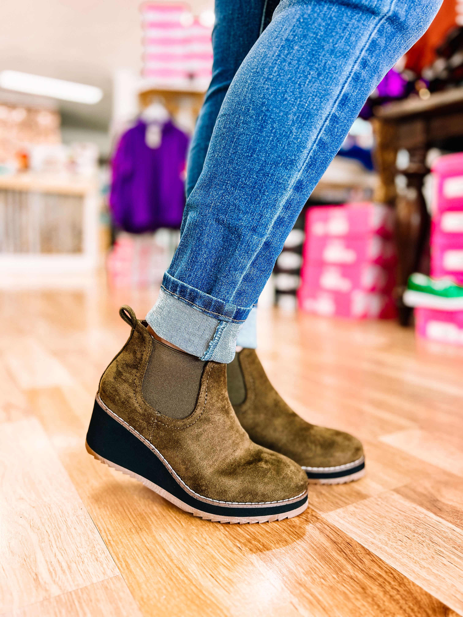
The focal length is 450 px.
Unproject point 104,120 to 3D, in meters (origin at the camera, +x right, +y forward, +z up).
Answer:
(-1.90, 6.80, 2.81)

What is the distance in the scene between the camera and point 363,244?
1.84 m

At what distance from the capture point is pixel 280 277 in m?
2.29

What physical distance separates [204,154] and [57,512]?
1.44 feet

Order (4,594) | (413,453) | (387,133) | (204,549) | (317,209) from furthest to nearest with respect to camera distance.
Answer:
(317,209)
(387,133)
(413,453)
(204,549)
(4,594)

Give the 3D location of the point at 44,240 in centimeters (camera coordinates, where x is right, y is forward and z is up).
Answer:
(-211, 513, 77)

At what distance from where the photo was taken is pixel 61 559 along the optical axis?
36 centimetres

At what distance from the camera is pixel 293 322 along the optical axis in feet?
5.83

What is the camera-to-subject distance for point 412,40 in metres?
0.41

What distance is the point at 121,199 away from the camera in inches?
128

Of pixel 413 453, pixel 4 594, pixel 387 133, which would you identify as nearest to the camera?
pixel 4 594

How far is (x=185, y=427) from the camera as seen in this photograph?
430 millimetres

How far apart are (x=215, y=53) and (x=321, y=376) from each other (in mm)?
646

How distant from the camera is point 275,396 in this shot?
1.79ft

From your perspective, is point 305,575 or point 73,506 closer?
point 305,575

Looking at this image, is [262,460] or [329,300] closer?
[262,460]

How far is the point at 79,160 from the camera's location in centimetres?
515

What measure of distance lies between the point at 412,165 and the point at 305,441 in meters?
1.40

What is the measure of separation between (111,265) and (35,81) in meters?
2.74

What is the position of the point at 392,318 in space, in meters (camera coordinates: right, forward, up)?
(0.68, 1.92, -0.04)

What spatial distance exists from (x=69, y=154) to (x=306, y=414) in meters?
5.16

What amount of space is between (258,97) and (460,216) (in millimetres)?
1189

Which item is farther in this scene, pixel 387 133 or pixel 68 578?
pixel 387 133
